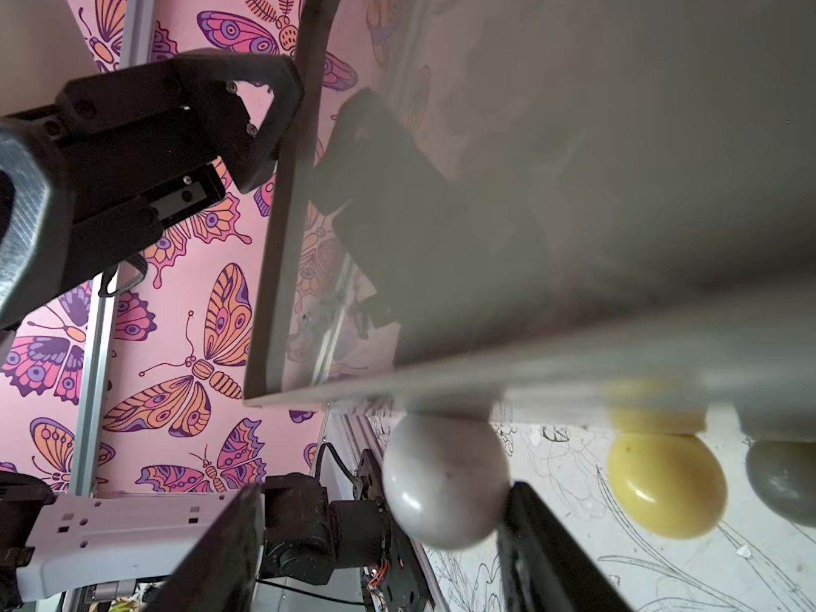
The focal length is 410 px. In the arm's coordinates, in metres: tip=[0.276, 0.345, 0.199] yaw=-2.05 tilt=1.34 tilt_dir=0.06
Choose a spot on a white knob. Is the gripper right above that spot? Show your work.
White knob: pixel (442, 480)
Going straight down, the gripper lands at: (713, 513)
Gap right in the image ≈ 0.025 m (as if seen from straight overhead; perspective puts the point's pixel left of the landing spot)
Gap up in the image ≈ 0.003 m
Image right, in the arm's axes = (cos(yaw), sin(yaw)) = (cos(-2.05), sin(-2.05)) = (-0.461, -0.887)
Image up, in the arm's axes = (-sin(yaw), cos(yaw)) = (0.887, -0.461)
Move = gap right × image right + gap up × image up = 0.025 × (-0.461, -0.887) + 0.003 × (0.887, -0.461) = (-0.009, -0.024) m
New position = tip + move = (0.276, 0.345) + (-0.009, -0.024) = (0.267, 0.321) m
Distance to move = √((-0.009)² + (-0.024)²) = 0.026 m
Lined up (within 0.02 m)? 0.026 ≥ 0.02, so no
